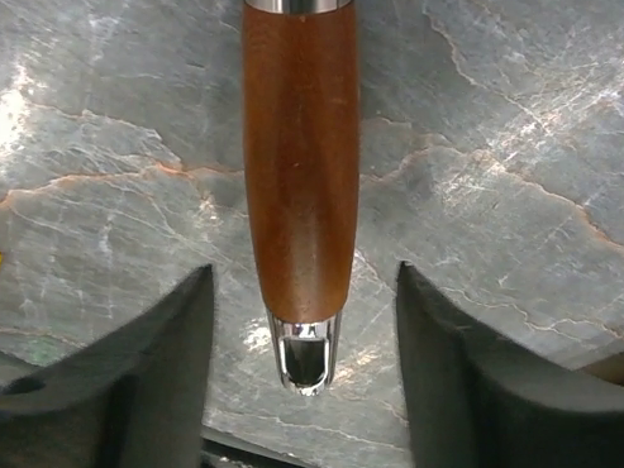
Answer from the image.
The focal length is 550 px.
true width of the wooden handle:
2.4cm
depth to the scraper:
9.5cm
